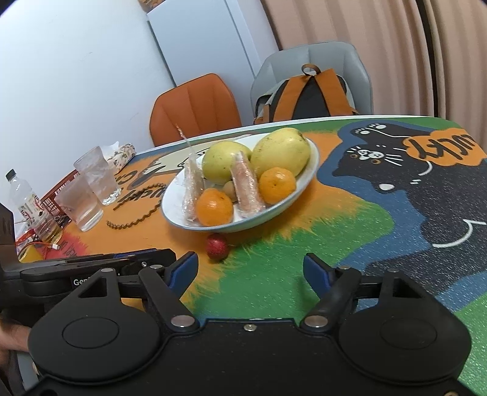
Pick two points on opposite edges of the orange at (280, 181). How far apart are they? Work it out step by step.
Physical span ≈ 3.9 cm
Opposite edges: (260, 193), (293, 174)
Span in pixels = √((293 - 260)² + (193 - 174)²) = 38 px
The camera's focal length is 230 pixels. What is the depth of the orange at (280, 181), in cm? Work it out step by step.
Distance = focal length · physical span / span in pixels = 230 · 3.9 / 38 = 23.6 cm
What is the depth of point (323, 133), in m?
0.381
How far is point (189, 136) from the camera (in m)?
1.143
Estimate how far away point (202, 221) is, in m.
0.237
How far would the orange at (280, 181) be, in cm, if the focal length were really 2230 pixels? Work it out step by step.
Distance = focal length · physical span / span in pixels = 2230 · 3.9 / 38 = 228.9 cm
